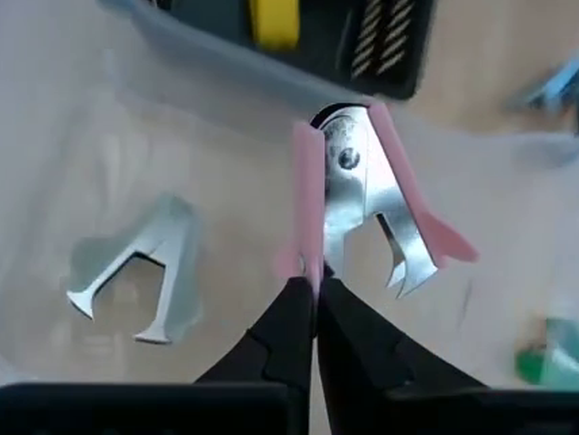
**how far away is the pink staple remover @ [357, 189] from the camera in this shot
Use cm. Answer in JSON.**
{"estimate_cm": 11.9}

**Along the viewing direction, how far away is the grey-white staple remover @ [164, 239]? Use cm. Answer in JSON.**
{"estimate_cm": 17.0}

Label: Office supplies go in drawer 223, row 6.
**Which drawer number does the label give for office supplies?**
Drawer 223

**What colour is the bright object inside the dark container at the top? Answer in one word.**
Yellow

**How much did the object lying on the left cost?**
Can't tell from the photo.

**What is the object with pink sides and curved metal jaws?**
It is a staple remover.

